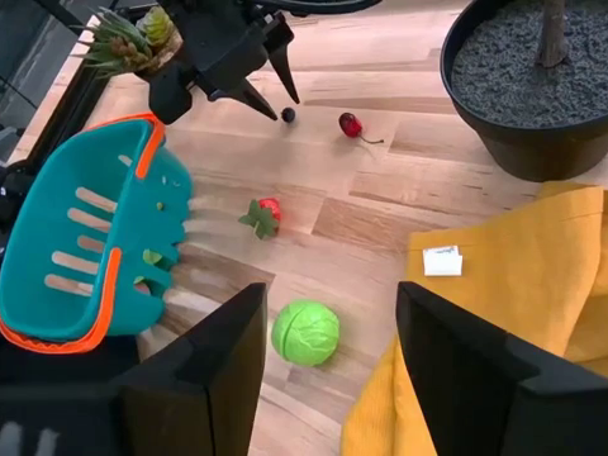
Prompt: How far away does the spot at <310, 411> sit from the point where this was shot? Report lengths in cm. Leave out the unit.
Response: 31.3

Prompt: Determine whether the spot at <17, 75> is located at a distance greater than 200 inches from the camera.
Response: no

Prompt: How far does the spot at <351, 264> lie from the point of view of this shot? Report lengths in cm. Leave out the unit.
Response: 34.5

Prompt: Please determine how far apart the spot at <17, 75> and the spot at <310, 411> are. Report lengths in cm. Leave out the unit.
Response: 368.6

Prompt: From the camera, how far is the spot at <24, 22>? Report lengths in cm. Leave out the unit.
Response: 306.6

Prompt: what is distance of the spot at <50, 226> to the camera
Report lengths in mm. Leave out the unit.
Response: 440

